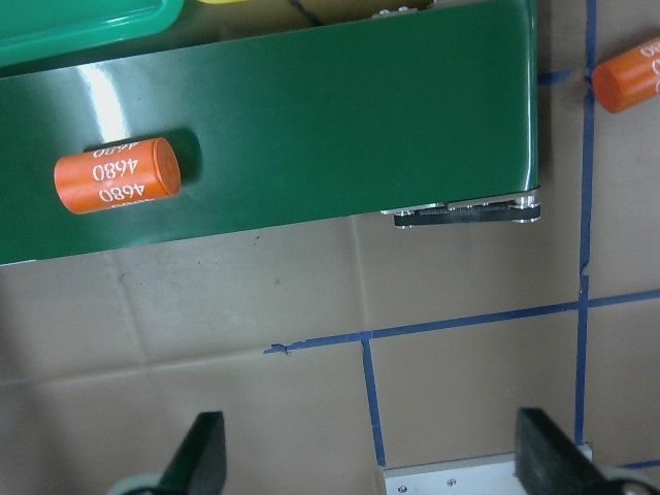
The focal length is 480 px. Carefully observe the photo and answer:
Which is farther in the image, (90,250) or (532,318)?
(532,318)

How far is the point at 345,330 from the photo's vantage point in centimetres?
52.1

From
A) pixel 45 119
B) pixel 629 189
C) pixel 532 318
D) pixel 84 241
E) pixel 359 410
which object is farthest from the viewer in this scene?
pixel 359 410

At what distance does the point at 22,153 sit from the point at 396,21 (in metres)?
0.312

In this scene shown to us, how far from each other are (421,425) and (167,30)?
0.496 m

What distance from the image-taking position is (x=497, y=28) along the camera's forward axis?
35.7 cm

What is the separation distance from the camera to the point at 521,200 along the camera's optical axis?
40.6 cm

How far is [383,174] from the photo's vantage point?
1.284ft

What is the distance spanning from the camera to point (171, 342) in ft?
1.708

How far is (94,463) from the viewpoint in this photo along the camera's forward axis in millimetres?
574

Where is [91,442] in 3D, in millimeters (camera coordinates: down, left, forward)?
(236, 291, 564)

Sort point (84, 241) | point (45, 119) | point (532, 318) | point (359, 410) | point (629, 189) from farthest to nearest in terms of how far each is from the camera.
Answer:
point (359, 410)
point (532, 318)
point (629, 189)
point (84, 241)
point (45, 119)

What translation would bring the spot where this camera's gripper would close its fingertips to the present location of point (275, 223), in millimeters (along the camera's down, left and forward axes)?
(-78, 62, 244)

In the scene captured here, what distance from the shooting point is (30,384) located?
0.534m

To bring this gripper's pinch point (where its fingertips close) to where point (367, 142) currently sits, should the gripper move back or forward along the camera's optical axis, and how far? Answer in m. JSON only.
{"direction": "forward", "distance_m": 0.223}

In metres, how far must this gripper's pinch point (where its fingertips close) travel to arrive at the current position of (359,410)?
0.419

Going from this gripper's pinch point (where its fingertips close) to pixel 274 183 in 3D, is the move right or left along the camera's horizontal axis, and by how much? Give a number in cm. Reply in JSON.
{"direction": "left", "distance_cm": 6.1}

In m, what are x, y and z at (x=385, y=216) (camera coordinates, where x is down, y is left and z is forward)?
(-0.028, -0.049, 0.479)

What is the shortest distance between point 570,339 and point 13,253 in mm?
562

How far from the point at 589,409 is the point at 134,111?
22.89 inches

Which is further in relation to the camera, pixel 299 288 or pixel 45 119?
pixel 299 288

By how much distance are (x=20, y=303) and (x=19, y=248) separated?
12.9 cm

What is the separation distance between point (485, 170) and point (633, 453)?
0.450 meters

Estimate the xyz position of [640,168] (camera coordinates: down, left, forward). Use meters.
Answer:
(-0.075, -0.301, 0.469)

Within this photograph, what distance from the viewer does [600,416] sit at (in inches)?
22.38

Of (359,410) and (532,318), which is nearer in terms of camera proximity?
(532,318)

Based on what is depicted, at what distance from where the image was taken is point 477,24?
0.356m
